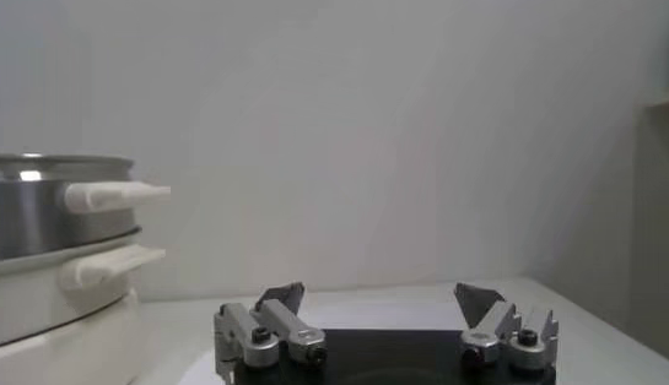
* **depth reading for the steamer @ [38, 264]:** 11.8 inches.
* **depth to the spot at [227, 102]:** 26.5 inches.
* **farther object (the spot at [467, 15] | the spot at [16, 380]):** The spot at [467, 15].
